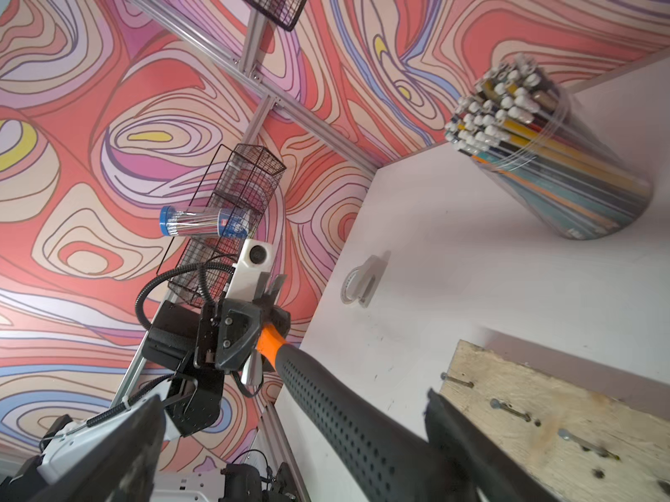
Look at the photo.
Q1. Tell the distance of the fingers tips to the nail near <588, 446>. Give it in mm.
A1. approximately 262 mm

